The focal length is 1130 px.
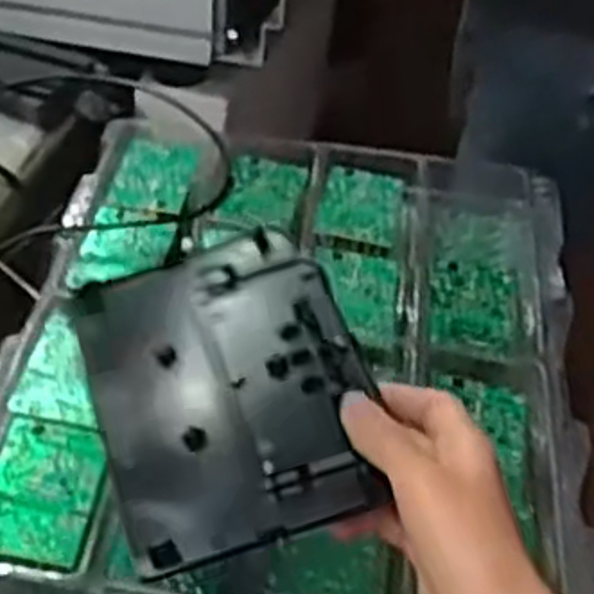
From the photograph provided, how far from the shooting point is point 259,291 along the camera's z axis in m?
0.601

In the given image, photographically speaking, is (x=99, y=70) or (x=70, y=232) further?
(x=99, y=70)

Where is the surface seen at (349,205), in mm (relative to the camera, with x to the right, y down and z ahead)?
(39, -69, 882)

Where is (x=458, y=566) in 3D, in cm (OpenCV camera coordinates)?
(6.7, 11.2, 47.2)

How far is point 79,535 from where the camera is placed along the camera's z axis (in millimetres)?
605

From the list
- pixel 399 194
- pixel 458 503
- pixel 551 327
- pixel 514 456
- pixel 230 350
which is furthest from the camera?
pixel 399 194

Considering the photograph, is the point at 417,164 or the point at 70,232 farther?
the point at 417,164

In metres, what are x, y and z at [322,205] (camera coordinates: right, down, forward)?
(0.019, -0.069, 0.874)

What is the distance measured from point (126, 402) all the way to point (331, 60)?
1074 mm

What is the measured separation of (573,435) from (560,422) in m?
0.013

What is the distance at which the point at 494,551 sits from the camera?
46.8cm

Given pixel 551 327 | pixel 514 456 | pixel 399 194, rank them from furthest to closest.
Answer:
pixel 399 194 → pixel 551 327 → pixel 514 456

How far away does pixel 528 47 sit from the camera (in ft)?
3.722

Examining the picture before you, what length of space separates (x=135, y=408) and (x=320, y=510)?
0.376 ft

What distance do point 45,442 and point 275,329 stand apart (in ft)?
0.547

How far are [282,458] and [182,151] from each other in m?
0.441

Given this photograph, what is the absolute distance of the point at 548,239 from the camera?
876 mm

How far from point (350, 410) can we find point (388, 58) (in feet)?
3.472

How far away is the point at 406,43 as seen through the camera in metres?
1.503

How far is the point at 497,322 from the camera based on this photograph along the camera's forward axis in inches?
31.31

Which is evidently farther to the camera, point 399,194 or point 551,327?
point 399,194

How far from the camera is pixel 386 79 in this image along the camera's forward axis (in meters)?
1.533

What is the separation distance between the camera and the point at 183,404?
1.872 ft
